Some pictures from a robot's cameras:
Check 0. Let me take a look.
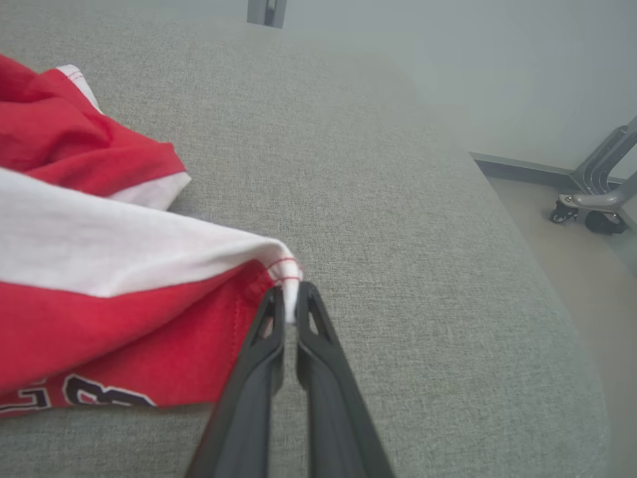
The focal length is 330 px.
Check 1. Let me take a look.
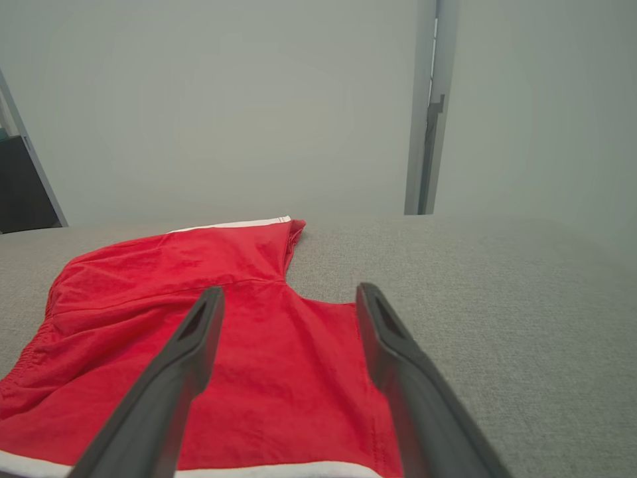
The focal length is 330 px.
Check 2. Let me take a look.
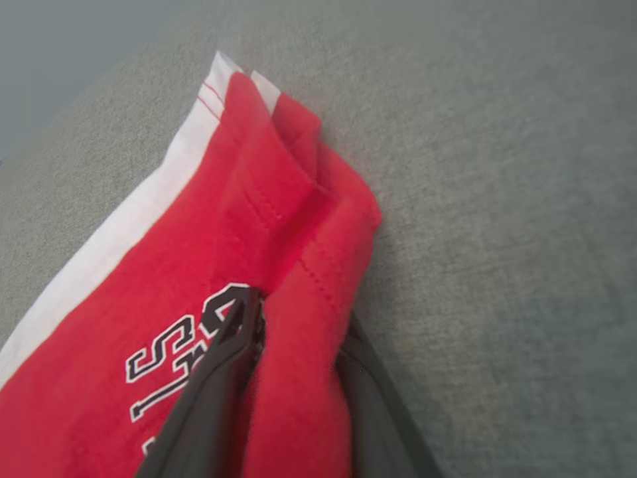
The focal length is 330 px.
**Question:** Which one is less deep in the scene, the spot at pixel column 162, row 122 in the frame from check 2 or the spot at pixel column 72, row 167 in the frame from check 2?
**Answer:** The spot at pixel column 162, row 122 in the frame from check 2

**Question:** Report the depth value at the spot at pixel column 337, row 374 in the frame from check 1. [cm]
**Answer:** 21.9 centimetres

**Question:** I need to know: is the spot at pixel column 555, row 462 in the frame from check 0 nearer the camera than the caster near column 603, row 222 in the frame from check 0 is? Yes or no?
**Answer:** Yes

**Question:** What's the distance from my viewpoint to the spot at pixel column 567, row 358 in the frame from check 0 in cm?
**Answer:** 17.5 centimetres

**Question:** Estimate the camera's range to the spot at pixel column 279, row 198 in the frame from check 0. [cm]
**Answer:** 18.2 centimetres

